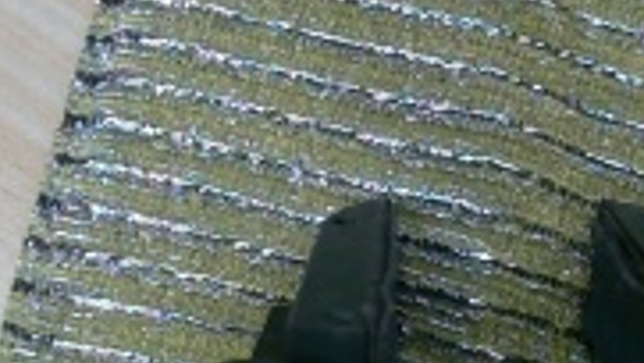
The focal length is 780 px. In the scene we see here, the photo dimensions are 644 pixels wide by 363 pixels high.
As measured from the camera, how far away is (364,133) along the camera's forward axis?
0.13 m

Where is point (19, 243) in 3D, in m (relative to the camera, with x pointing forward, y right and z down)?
(0.130, -0.047, 0.010)

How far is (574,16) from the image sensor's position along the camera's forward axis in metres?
0.13

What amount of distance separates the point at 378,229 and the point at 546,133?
4.5 cm

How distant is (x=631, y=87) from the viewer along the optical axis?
0.12 m

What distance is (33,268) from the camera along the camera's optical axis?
0.13 m

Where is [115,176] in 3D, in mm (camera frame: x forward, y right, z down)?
(130, -33, -1)

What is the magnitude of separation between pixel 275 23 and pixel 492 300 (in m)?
0.06

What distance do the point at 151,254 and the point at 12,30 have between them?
4.6cm

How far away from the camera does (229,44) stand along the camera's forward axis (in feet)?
0.43

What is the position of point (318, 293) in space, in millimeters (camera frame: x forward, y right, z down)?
(78, 0, 11)

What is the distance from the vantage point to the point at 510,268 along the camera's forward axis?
0.388 feet

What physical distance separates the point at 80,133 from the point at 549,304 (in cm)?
8.0

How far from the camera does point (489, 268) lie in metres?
0.12

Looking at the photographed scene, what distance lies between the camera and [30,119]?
0.13m

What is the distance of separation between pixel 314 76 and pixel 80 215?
44mm

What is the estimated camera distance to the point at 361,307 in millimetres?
75
